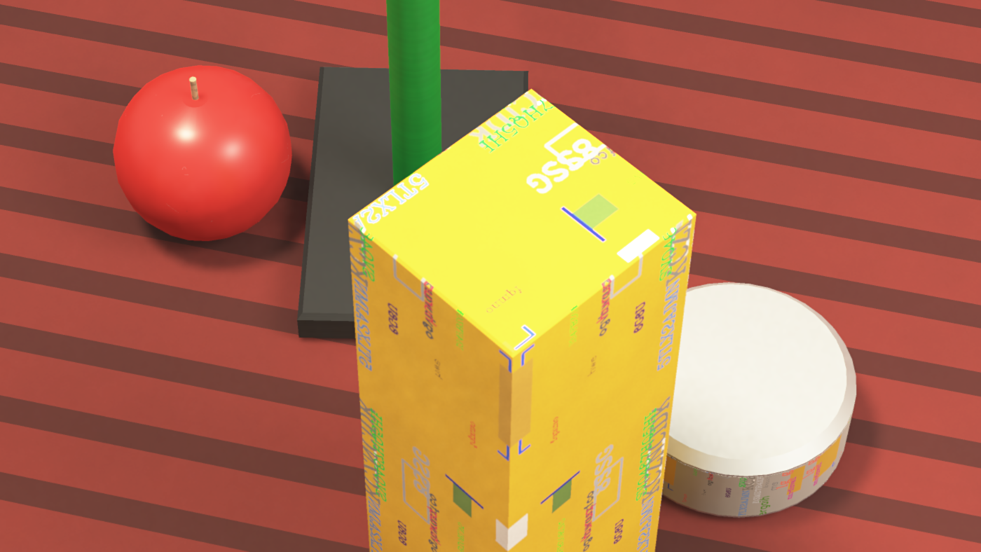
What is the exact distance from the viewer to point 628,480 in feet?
2.40

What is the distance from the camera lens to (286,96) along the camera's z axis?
3.080ft

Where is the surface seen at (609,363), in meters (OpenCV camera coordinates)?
(0.035, 0.025, 0.665)

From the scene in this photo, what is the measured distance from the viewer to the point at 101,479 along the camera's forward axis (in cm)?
82.2

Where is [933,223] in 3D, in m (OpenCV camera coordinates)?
(0.175, -0.021, 0.899)

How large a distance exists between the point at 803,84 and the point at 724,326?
6.40 inches

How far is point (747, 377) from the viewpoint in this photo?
2.656 feet

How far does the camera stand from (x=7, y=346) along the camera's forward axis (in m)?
0.86

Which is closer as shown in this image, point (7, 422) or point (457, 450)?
point (457, 450)

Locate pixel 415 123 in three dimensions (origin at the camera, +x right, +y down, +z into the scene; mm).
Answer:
(-28, -57, 846)

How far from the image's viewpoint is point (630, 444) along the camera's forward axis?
715 mm

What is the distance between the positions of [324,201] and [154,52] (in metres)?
0.12

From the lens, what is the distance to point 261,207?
0.87 m

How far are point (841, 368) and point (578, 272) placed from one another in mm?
209

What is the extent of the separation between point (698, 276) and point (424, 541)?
194 mm

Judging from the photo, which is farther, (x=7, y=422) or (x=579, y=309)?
(x=7, y=422)

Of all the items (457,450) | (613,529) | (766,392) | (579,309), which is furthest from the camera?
(766,392)

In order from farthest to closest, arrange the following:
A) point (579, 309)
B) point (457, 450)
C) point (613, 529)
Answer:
point (613, 529) > point (457, 450) > point (579, 309)

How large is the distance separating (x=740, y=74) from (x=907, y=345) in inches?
5.90

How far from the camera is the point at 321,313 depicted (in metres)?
0.85

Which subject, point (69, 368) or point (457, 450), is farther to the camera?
point (69, 368)

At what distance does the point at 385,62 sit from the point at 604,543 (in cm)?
28.0

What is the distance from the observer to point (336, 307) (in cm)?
85.2
